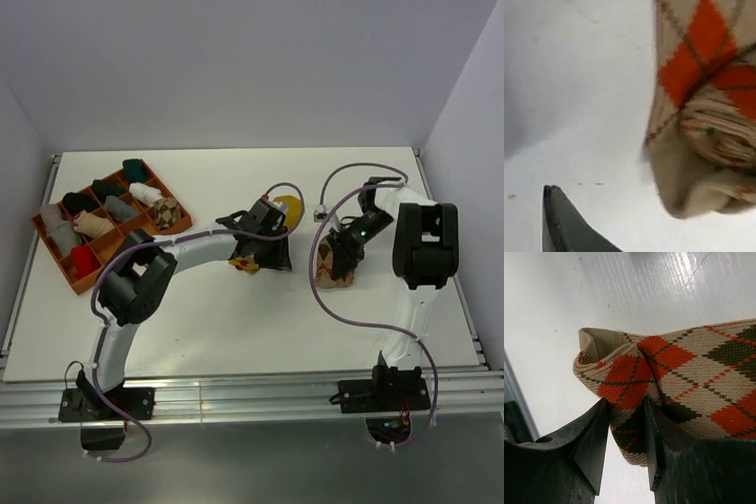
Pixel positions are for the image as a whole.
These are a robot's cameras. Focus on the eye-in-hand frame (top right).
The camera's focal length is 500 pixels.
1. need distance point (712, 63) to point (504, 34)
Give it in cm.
Roughly 8.4 cm
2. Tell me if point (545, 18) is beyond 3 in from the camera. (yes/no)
Yes
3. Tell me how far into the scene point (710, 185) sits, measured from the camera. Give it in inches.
Roughly 7.4 in
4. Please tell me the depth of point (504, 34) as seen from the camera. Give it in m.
Roughly 0.146 m
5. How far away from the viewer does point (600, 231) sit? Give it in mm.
Roughly 207 mm
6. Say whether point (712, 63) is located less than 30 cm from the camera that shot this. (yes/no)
Yes
